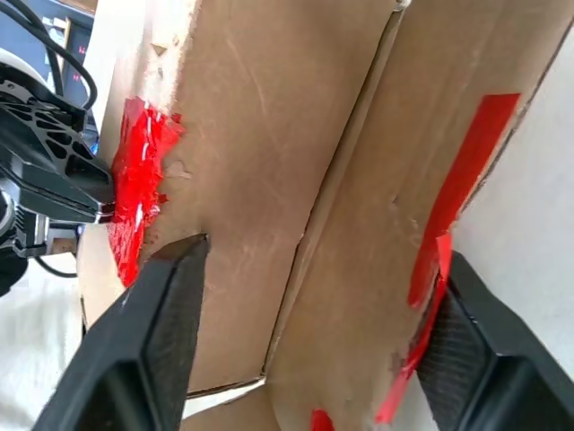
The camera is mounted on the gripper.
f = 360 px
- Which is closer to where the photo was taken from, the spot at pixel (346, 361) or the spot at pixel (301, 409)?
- The spot at pixel (346, 361).
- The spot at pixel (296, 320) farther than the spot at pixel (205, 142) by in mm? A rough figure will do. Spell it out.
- Thirty-six millimetres.
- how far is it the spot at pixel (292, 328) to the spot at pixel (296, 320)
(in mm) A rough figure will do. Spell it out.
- Four millimetres.
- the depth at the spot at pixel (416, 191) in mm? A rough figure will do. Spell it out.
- Seventy-six millimetres.
